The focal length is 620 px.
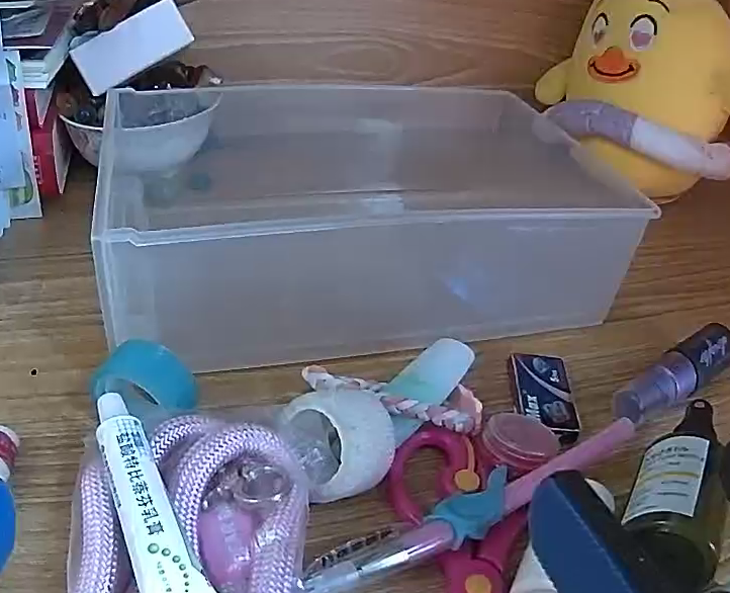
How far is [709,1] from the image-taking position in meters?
0.38

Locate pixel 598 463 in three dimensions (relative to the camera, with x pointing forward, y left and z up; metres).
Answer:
(0.246, -0.101, -0.070)

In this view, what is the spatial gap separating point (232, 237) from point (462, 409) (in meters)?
0.11

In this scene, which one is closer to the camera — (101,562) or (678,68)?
(101,562)

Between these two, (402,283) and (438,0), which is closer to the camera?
(402,283)

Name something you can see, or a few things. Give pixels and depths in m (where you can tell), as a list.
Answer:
- clear plastic bin (363, 243)
- yellow chick plush (652, 90): 0.391 m
- white tube (157, 521): 0.160 m

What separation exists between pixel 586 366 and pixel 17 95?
338 mm

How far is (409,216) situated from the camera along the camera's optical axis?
0.778 ft

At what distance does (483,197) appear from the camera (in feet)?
1.39

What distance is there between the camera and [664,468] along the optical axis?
20.1 cm

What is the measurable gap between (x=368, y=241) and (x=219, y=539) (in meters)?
0.12

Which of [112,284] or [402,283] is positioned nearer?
[112,284]

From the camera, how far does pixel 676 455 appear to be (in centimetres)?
20.3

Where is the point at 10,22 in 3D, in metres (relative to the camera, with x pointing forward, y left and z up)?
(0.272, 0.186, 0.151)

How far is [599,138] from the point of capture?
422 millimetres

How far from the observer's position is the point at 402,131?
0.39m

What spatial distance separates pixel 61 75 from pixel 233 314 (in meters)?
0.23

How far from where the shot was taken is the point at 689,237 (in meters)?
0.43
